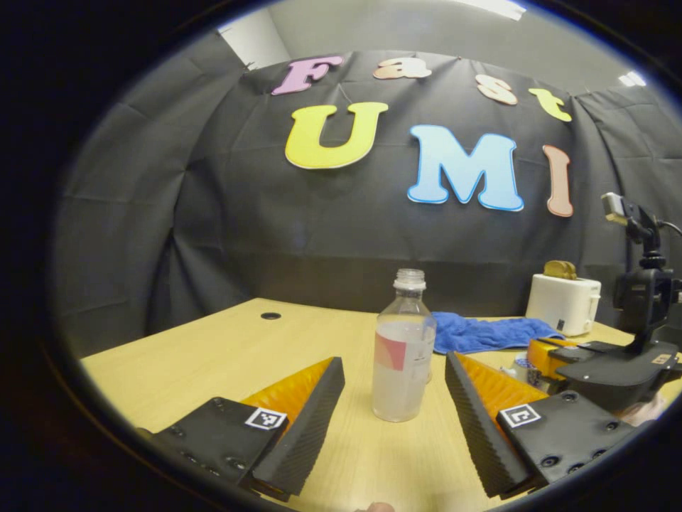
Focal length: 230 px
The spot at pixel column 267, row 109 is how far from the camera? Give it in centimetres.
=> 73.7cm
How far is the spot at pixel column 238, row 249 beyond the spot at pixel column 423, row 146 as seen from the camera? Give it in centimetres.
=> 15.2cm
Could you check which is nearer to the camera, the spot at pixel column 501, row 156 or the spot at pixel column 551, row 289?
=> the spot at pixel column 551, row 289
